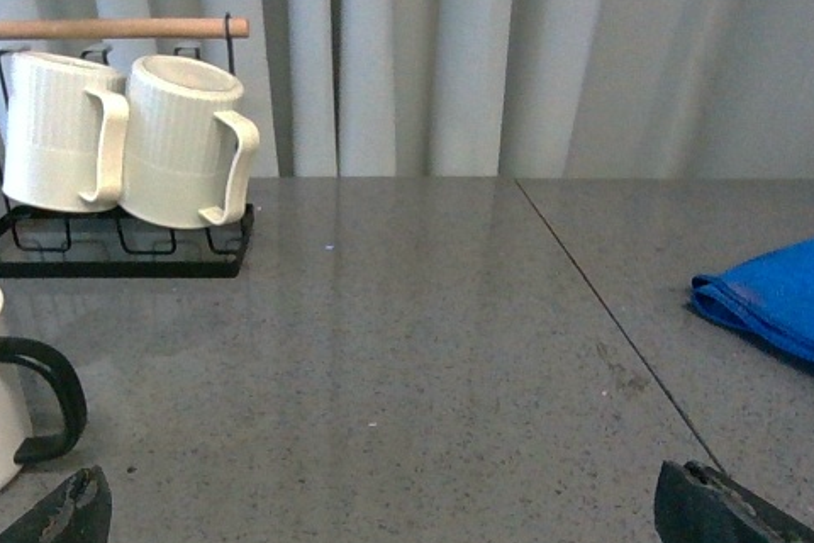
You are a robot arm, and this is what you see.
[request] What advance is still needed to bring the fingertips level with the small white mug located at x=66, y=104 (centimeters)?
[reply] About 39.3 centimeters.
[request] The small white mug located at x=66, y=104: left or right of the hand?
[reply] Left.
